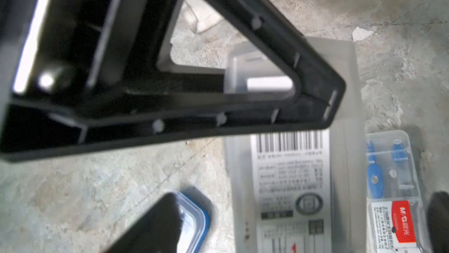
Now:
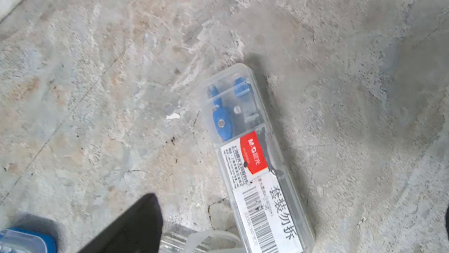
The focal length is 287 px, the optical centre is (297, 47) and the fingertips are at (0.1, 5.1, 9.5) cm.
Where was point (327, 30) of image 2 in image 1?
out of view
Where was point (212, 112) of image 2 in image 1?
[367, 166]
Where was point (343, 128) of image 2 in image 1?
out of view
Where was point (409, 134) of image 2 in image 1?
out of view
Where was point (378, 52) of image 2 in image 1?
out of view
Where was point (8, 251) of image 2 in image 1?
[181, 212]
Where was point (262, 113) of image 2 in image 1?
[416, 186]
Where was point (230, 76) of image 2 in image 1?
[391, 140]
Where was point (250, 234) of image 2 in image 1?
out of view
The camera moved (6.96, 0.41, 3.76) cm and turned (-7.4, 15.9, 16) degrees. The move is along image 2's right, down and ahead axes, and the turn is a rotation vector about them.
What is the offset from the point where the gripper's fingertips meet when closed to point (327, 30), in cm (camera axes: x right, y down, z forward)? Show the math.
In image 1: out of view, so can't triangulate
Estimated depth ≈ 22.5 cm
Right of the camera = (x − centre x) × depth ÷ focal length = (327 − 297) × 22.5 ÷ 287 = 2.4 cm
Down from the camera = (y − centre y) × depth ÷ focal length = (30 − 47) × 22.5 ÷ 287 = -1.3 cm
Offset = (right, down, depth) − fingertips = (2.4, -1.3, 22.5) − (0.1, 5.1, 9.5) = (2.3, -6.4, 13.0) cm
Is that point where the fingertips would close? no
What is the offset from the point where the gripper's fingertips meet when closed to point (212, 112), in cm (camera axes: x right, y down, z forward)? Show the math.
In image 1: (367, 166)
Lens distortion: small
With the camera's turn undone = (367, 166) rotated by (7.4, -15.9, -16) degrees = (308, 110)
Shift in x = 308 − 212 = 96 px
Pixels from centre = 308 − 297 = 11 px
Depth = (focal length × move right − pixels from centre × move ahead) ÷ shift = (287 × 6.96 − 11 × 3.76) ÷ 96 = (1997.52 − 41.36) ÷ 96 = 1956.16 ÷ 96 = 20.4 cm
Right of the camera ≈ -6.1 cm
Down from the camera ≈ 4.3 cm
Offset = (right, down, depth) − fingertips = (-6.1, 4.3, 20.4) − (0.1, 5.1, 9.5) = (-6.2, -0.8, 10.9) cm
Is that point where the fingertips would close? no
